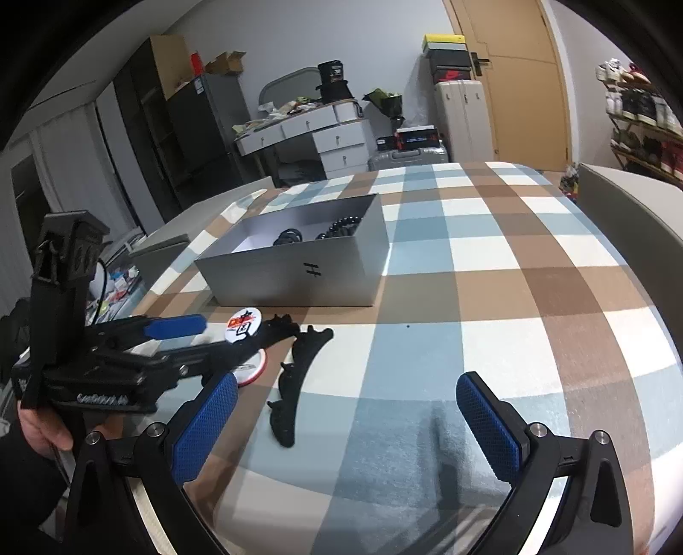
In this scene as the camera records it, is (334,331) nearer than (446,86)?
Yes

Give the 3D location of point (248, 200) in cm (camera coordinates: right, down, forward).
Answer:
(-25.9, -25.0, 61.4)

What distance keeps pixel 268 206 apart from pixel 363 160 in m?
1.278

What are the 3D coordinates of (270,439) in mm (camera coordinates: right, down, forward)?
(-48, 88, 141)

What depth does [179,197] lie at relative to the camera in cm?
212.0

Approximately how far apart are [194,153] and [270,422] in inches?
93.88

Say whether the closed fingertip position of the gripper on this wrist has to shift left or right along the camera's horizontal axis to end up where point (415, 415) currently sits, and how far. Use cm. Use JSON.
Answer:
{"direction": "right", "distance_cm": 3.6}

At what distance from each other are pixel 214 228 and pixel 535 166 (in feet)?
7.867

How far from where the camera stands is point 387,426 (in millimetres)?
133

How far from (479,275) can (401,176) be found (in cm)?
37.5

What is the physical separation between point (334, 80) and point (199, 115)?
43.32 inches

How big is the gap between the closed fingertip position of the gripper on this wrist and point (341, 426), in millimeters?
40

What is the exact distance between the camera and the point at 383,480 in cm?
10.8

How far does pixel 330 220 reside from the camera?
11.00 inches

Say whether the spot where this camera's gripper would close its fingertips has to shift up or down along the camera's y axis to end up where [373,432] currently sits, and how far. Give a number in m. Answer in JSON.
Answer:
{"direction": "down", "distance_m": 0.039}

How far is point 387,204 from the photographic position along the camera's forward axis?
1.282 ft

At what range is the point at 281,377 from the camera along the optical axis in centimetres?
17.5

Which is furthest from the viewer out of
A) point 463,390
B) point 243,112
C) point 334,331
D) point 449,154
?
point 243,112

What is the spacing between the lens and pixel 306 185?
0.655 meters

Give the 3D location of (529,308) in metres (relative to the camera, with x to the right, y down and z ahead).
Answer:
(0.136, 0.009, 0.165)

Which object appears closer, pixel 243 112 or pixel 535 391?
pixel 535 391

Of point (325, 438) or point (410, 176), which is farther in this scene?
point (410, 176)

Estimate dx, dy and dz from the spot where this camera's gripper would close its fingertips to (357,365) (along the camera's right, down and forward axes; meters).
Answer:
(0.005, 0.010, 0.043)

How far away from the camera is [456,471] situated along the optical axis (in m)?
0.101

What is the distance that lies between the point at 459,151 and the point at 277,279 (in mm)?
1624

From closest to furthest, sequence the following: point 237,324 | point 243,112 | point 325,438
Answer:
point 325,438
point 237,324
point 243,112

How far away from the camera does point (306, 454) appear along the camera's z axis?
0.129 meters
